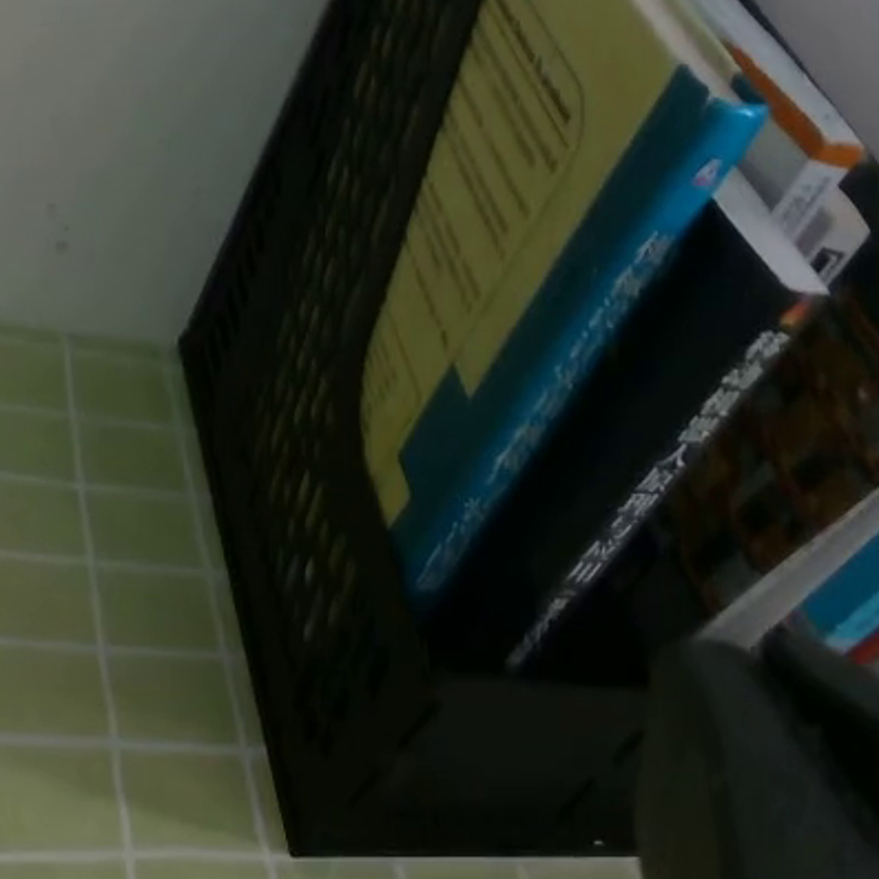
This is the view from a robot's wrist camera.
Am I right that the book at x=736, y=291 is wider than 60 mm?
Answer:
nope
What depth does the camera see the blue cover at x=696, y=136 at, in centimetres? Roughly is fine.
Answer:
about 32 cm
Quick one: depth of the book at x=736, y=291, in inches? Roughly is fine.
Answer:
about 13 in
